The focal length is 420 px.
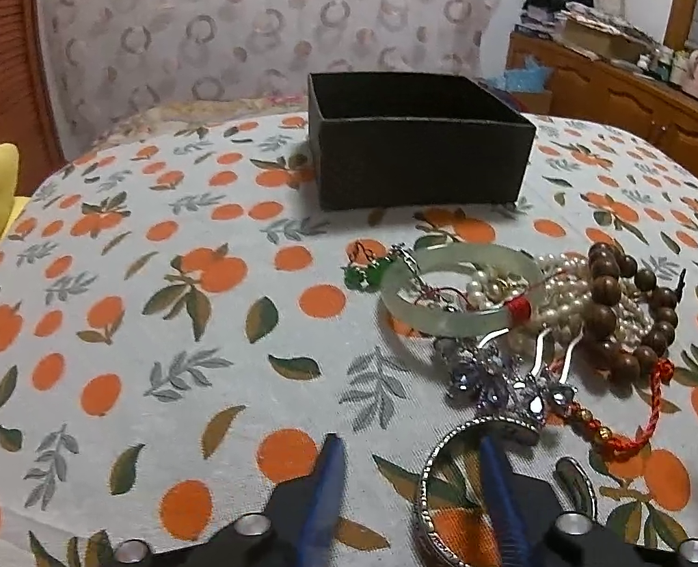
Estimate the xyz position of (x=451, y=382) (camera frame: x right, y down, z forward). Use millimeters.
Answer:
(37, 36, 148)

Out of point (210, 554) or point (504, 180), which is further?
point (504, 180)

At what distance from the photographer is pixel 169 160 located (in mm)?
325

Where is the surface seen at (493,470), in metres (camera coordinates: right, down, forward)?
(0.036, 0.048, 0.096)

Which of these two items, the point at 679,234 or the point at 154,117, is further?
the point at 154,117

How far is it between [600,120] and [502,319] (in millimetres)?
1825

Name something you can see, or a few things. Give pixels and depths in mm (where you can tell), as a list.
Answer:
- crystal hairpin (503, 388): 138 mm
- orange-print cloth (141, 353): 168 mm
- jade bangle (449, 324)
- silver bangle (449, 559)
- wooden cabinet (688, 126): 1046 mm
- open black box (415, 148): 226 mm

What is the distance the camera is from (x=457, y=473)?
0.127m

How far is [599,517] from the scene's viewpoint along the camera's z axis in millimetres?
108

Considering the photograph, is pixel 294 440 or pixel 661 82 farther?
pixel 661 82

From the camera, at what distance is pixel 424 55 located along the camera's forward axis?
1.981 metres

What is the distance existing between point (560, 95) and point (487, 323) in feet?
6.677

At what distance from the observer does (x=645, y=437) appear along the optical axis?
128 millimetres

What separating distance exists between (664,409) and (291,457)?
0.157 meters

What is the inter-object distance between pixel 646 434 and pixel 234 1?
2.175 metres

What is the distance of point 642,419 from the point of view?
136 millimetres

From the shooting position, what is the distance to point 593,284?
0.160m

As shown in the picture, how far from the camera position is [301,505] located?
0.276ft
